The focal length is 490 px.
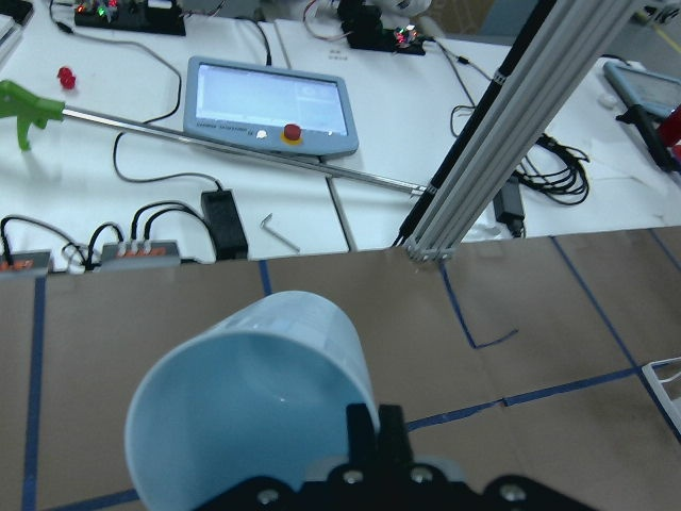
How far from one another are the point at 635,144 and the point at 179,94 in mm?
1087

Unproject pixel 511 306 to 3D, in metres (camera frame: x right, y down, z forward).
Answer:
(0.235, 0.068, 0.690)

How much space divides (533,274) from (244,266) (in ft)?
1.413

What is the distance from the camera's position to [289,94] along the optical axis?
2.983 ft

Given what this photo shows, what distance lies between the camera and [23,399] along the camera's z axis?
45.1 cm

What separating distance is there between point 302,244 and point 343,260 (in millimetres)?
117

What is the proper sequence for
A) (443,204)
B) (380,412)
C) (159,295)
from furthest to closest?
(443,204), (159,295), (380,412)

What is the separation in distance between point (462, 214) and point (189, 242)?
367 mm

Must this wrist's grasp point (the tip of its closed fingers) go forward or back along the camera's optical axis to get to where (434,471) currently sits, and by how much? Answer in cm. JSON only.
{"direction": "back", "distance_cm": 4.6}

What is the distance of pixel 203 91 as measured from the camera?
33.55 inches

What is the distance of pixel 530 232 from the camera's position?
921 millimetres

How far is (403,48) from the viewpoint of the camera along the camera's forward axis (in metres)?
1.166

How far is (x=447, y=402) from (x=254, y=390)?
410mm

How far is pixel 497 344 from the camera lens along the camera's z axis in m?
0.643

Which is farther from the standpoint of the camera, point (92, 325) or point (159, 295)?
point (159, 295)

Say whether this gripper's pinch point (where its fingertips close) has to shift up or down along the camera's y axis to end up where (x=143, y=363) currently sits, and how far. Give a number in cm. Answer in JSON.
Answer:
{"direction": "down", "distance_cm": 5.0}

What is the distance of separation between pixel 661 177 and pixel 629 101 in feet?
0.874

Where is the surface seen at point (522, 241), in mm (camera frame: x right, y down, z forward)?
(284, -26, 780)

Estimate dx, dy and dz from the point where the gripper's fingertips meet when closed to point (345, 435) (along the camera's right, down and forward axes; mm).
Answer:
(-12, 13, 34)

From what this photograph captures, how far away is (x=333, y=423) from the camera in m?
0.201

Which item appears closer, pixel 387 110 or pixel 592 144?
pixel 387 110

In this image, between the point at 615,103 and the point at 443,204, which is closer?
the point at 443,204

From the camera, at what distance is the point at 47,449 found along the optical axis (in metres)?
0.432

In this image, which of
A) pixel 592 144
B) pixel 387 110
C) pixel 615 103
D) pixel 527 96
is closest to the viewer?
pixel 527 96

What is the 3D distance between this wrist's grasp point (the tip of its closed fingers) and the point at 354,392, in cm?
3.9

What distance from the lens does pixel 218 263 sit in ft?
1.945

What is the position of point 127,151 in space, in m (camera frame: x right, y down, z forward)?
(-0.331, -0.163, 0.757)
